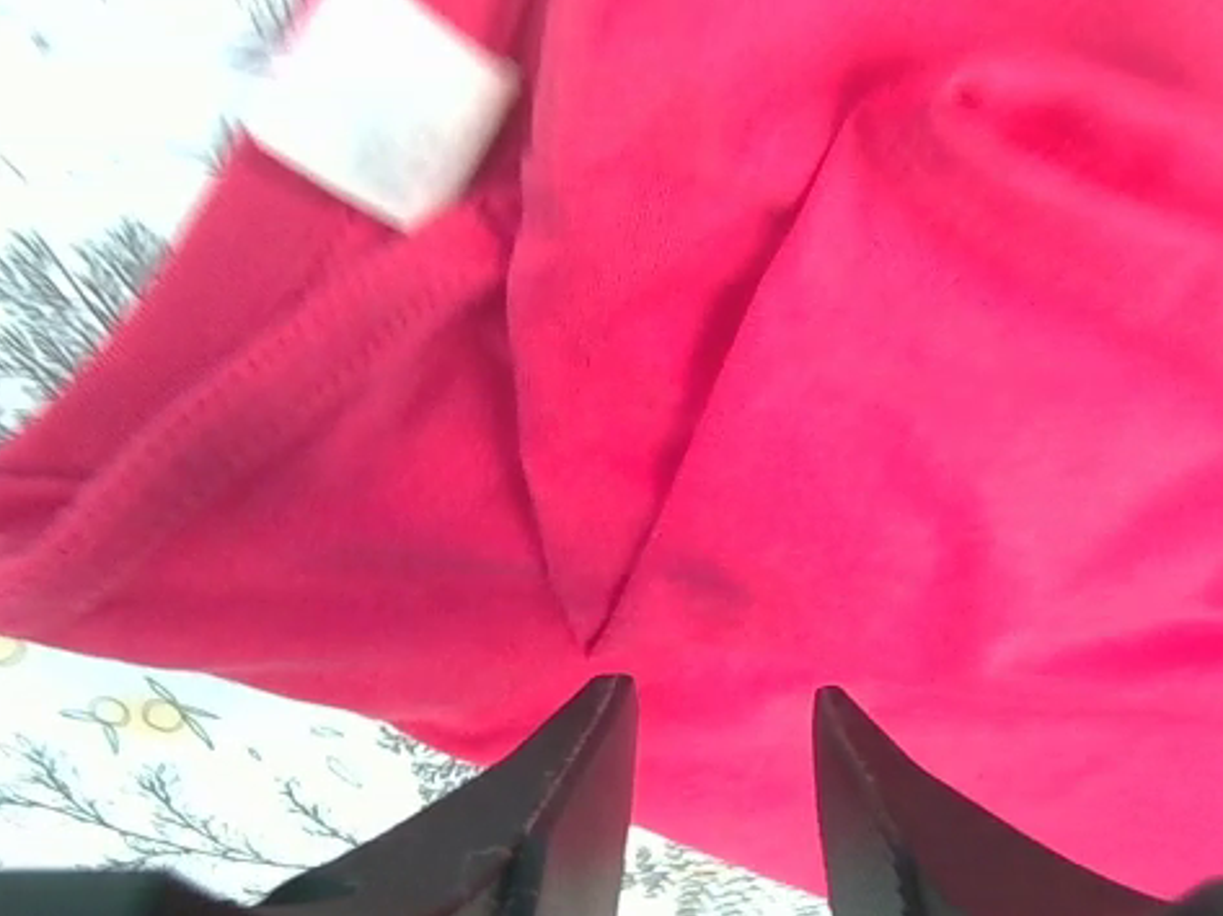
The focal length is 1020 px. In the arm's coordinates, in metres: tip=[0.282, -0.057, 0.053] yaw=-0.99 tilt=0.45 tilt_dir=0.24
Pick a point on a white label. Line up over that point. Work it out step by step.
White label: pixel (386, 107)
Where the gripper would land: (696, 635)
Error right in the picture ≈ -0.039 m
Error up in the picture ≈ 0.079 m
Picture right, in the arm's axes = (cos(yaw), sin(yaw)) = (cos(-0.99), sin(-0.99)) = (0.549, -0.836)
Picture up, in the arm's axes = (-sin(yaw), cos(yaw)) = (0.836, 0.549)
Move = error right × picture right + error up × picture up = -0.039 × (0.549, -0.836) + 0.079 × (0.836, 0.549) = (0.045, 0.076) m
Goal = tip + move = (0.282, -0.057) + (0.045, 0.076) = (0.327, 0.019) m
Length of the move = √(0.045² + 0.076²) = 0.088 m
Lined up to begin with (within 0.02 m)? 0.088 ≥ 0.02, so no
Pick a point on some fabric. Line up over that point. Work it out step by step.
Fabric: pixel (1040, 353)
Where the gripper would land: (696, 635)
Error right in the picture ≈ 0.053 m
Error up in the picture ≈ 0.046 m
Picture right, in the arm's axes = (cos(yaw), sin(yaw)) = (cos(-0.99), sin(-0.99)) = (0.549, -0.836)
Picture up, in the arm's axes = (-sin(yaw), cos(yaw)) = (0.836, 0.549)
Move = error right × picture right + error up × picture up = 0.053 × (0.549, -0.836) + 0.046 × (0.836, 0.549) = (0.068, -0.019) m
Goal = tip + move = (0.282, -0.057) + (0.068, -0.019) = (0.350, -0.076) m
Length of the move = √(0.068² + (-0.019)²) = 0.071 m
Lined up to begin with (within 0.02 m)? 0.071 ≥ 0.02, so no
